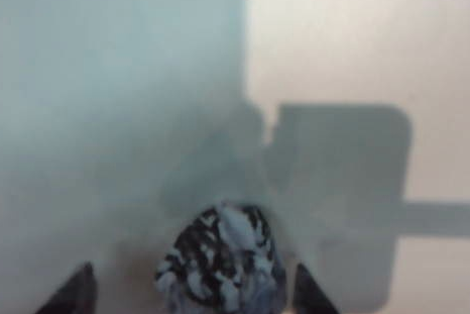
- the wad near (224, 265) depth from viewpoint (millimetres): 101
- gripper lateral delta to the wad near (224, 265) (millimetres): 6 to the right
